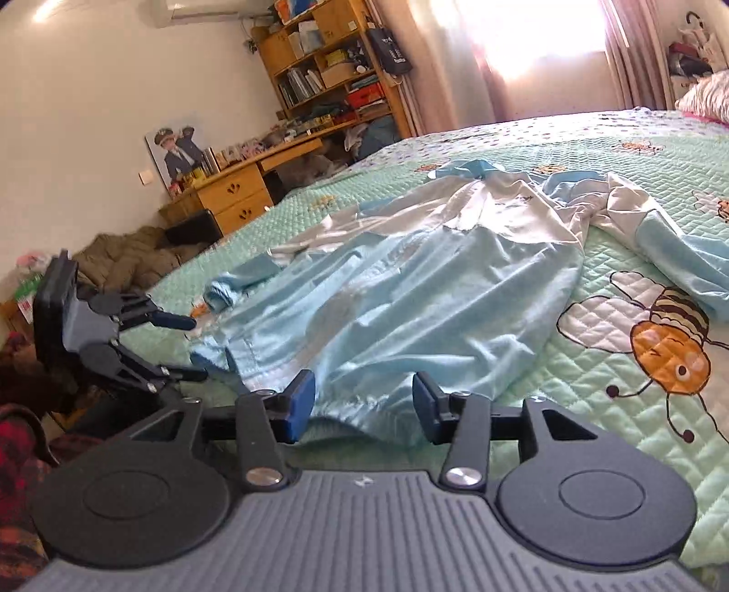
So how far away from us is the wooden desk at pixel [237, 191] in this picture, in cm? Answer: The camera is 165.2 centimetres from the wooden desk at pixel [237, 191].
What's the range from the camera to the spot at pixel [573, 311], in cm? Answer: Depth: 23.2 centimetres.
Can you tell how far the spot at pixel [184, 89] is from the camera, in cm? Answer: Roughly 181.3 centimetres from the viewpoint.
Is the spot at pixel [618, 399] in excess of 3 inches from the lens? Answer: Yes.
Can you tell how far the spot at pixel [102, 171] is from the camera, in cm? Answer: Maybe 147.2 centimetres.
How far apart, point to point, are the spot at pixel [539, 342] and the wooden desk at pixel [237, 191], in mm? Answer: Around 1738 millimetres, point to point.
